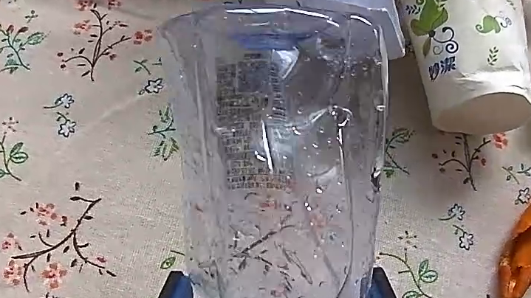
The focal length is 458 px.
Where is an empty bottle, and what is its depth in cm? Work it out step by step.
Position in the image: (279, 201)
Opposite edges: (190, 278), (373, 268)
Size in the image = √((373 - 190)² + (278 - 268)²) = 183 px
Actual size ≈ 4.7 cm
Depth = focal length × actual size / size in the image = 458 × 4.7 / 183 = 11.8 cm
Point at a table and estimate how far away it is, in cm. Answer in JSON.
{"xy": [6, 156], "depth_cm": 19.2}
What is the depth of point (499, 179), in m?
0.22
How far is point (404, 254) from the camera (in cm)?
20.1
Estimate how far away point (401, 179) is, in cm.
21.3
